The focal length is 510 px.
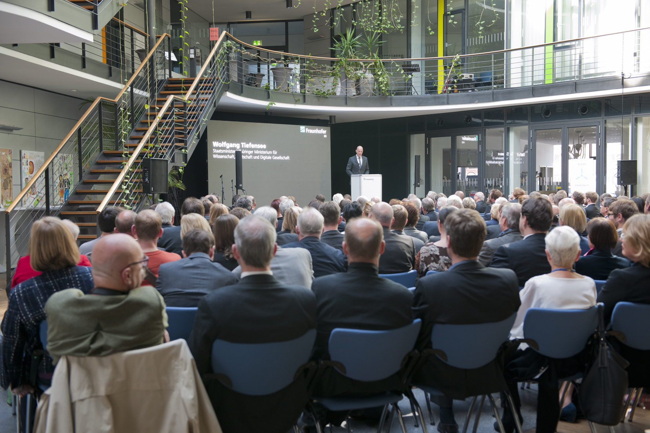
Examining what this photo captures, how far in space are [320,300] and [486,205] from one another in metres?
7.84

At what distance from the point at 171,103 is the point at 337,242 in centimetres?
584

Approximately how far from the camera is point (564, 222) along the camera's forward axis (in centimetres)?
430

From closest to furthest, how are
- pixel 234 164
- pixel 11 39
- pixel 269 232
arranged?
pixel 269 232
pixel 11 39
pixel 234 164

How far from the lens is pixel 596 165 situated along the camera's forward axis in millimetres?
11898

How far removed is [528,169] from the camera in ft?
42.6

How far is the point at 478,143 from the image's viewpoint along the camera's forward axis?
1367cm

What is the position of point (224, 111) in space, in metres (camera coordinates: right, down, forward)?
(-2.45, -2.58, 12.38)

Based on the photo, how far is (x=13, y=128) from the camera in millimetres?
8547

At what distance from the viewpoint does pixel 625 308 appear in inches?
102

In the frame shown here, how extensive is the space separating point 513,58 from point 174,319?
39.8 ft

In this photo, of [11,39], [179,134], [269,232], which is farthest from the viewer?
[179,134]

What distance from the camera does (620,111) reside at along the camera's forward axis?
1142cm

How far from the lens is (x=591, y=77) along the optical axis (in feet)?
38.4

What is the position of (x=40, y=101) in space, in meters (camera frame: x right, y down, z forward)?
(-5.31, -2.16, 9.46)

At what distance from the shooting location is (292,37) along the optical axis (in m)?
17.0

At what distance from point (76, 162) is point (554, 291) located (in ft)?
32.7

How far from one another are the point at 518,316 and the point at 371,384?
102 centimetres

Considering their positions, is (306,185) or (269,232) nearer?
(269,232)

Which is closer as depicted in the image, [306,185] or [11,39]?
[11,39]

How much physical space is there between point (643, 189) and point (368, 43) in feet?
24.4

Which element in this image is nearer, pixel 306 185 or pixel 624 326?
pixel 624 326

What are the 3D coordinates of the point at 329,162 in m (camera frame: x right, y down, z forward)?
(0.13, -1.47, 13.83)
